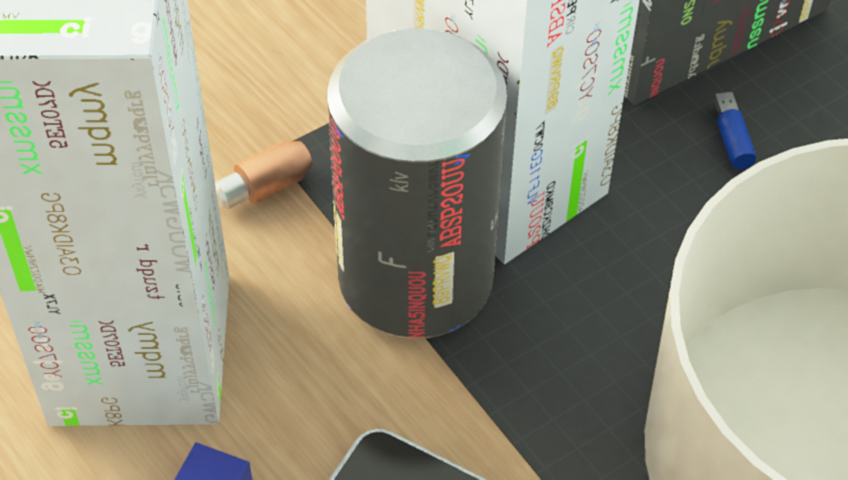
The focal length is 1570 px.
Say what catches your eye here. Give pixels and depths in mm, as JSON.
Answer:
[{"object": "plug", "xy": [264, 174], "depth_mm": 684}]

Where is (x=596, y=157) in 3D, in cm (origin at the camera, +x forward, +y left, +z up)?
(67.0, -7.4, 3.5)

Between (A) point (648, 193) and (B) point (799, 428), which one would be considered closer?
(B) point (799, 428)

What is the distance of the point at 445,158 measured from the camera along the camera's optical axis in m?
0.560

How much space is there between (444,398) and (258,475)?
0.081 m

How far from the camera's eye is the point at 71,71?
0.465 m

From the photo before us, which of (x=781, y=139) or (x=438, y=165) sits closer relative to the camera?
(x=438, y=165)

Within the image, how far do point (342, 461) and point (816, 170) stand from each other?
0.215 meters

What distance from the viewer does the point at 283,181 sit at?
0.690m

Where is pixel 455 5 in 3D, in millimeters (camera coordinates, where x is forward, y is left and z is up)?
(593, -12, 89)

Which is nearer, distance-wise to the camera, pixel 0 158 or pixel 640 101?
pixel 0 158

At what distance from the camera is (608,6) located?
0.594 meters

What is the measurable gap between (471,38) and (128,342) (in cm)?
17.2

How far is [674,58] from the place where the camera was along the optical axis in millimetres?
724

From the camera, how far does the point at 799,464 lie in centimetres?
61.5

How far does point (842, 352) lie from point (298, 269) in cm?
23.1

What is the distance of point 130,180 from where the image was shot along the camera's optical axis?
50.6cm

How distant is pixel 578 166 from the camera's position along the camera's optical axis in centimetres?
66.4
